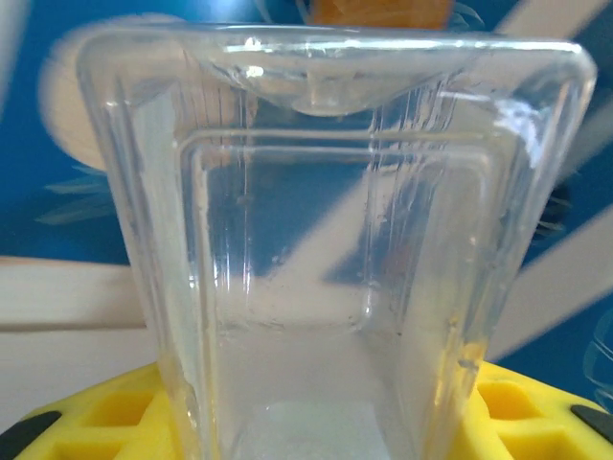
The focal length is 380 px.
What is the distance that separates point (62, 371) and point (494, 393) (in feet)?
1.832

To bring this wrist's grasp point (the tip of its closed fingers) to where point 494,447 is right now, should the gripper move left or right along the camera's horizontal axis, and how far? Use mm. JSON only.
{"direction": "right", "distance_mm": 27}

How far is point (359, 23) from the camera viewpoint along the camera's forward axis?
1.181 ft

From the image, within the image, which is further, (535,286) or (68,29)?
(535,286)

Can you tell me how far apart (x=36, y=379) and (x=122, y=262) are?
0.171 m

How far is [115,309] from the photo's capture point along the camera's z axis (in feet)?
1.806

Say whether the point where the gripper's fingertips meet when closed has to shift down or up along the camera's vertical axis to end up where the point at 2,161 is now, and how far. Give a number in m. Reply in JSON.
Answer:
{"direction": "up", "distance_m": 0.095}

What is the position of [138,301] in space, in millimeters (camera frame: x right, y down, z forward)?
(-254, 108, 564)

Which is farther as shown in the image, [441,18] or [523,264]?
[523,264]

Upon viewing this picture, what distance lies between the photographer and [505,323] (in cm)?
76.7

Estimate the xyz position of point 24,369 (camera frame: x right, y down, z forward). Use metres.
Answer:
(-0.345, 0.171, 0.455)

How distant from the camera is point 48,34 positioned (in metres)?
0.273

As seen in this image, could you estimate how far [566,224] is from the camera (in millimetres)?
717

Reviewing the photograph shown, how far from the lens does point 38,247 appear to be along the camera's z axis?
0.413 metres

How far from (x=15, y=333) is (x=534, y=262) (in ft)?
2.865

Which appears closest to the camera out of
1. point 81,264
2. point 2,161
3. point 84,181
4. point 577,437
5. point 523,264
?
point 577,437

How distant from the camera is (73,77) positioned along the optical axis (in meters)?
0.300

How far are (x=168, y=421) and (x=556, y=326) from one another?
82.3 cm

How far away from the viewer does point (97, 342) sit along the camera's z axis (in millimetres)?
530

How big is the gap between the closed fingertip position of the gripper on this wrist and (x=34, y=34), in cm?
31.8

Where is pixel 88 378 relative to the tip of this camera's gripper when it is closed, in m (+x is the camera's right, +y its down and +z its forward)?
(-0.290, 0.161, 0.399)

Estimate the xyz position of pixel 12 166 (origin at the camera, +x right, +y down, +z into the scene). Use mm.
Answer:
(-265, -57, 335)

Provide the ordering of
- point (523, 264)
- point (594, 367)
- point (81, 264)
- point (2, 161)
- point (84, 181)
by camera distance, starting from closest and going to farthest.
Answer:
point (2, 161), point (84, 181), point (81, 264), point (594, 367), point (523, 264)

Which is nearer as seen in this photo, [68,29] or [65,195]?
[68,29]

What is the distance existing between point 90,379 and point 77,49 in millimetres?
409

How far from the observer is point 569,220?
714 millimetres

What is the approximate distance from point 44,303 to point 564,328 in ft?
2.798
